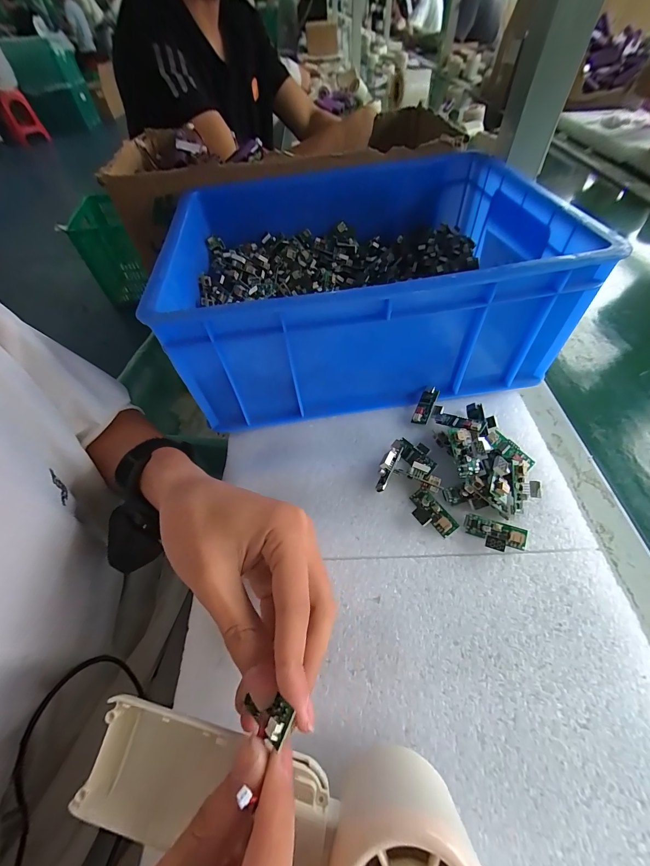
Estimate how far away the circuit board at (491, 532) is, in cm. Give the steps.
Edges: (463, 526), (526, 543)
Real size: about 4.5 cm
Size in the image = sqrt((526 - 463)^2 + (543 - 526)^2) = 65 px
Focal length: about 330 px
Depth = focal length * real size / size in the image = 330 * 4.5 / 65 = 22.8 cm
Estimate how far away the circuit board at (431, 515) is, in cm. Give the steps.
Edges: (413, 493), (449, 535)
Real size: about 4.0 cm
Size in the image = sqrt((449 - 413)^2 + (535 - 493)^2) = 55 px
Depth = focal length * real size / size in the image = 330 * 4.0 / 55 = 24.0 cm
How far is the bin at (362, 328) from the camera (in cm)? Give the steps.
Edges: (138, 316), (630, 248)
Real size: about 50.6 cm
Size in the image = sqrt((630 - 138)^2 + (316 - 248)^2) = 497 px
Depth = focal length * real size / size in the image = 330 * 50.6 / 497 = 33.6 cm
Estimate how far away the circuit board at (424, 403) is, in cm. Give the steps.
Edges: (433, 387), (418, 424)
Real size: about 3.6 cm
Size in the image = sqrt((433 - 418)^2 + (424 - 387)^2) = 40 px
Depth = focal length * real size / size in the image = 330 * 3.6 / 40 = 29.7 cm
